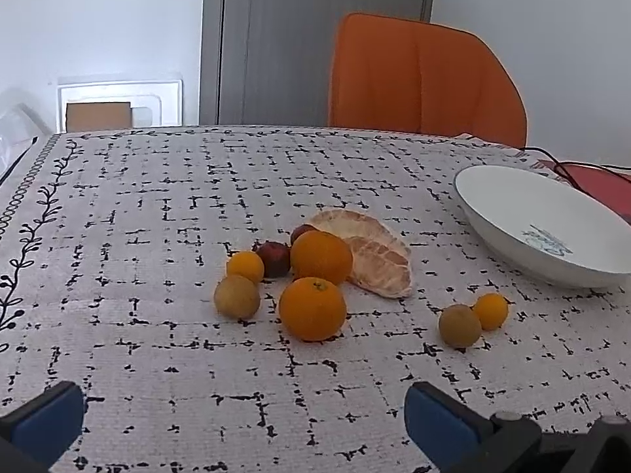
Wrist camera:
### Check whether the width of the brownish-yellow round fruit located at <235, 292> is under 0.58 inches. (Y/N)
N

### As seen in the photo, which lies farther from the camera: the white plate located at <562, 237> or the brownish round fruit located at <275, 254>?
the white plate

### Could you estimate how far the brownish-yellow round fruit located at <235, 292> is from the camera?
about 0.292 meters

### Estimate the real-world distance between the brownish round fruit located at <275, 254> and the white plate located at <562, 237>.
about 0.309 meters

